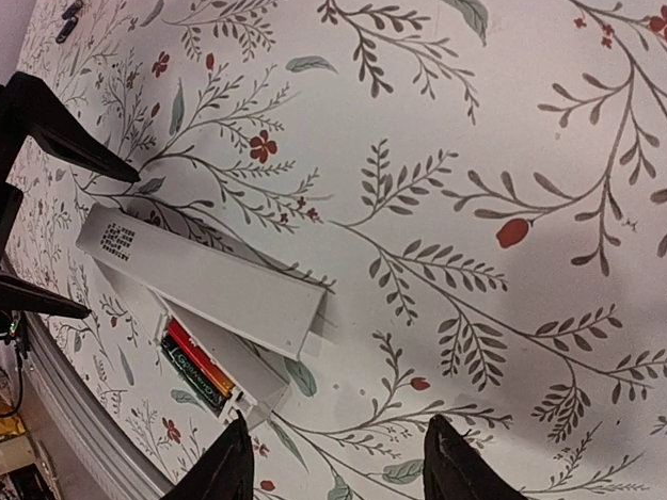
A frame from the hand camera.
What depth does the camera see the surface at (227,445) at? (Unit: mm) 77 mm
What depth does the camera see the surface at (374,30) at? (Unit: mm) 118 mm
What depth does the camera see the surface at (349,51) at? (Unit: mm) 123 mm
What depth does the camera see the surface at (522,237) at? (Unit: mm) 101 mm
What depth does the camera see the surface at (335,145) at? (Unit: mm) 129 mm
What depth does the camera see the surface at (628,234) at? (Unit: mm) 84 mm
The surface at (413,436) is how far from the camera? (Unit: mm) 122 mm
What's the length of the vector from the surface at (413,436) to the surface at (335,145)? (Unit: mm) 112 mm
